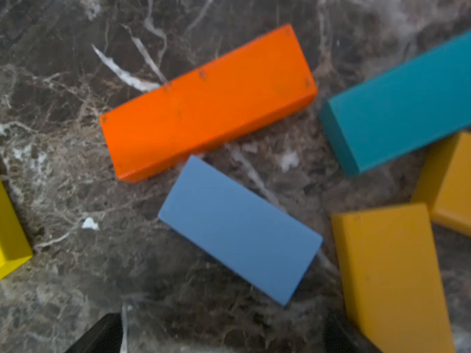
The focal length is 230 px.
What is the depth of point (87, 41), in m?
0.122
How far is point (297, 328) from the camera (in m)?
0.100
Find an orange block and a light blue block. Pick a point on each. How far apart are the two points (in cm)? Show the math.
Orange block: pixel (257, 85), depth ≈ 9.3 cm
Light blue block: pixel (266, 247), depth ≈ 8.9 cm
Difference in the image plane ≈ 6.0 cm
Depth difference = 9.3 - 8.9 = 0.4 cm
Distance = √(difference in the image plane² + depth difference²) = √(6.0² + 0.4²) = 6.0 cm
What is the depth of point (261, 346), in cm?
10.1
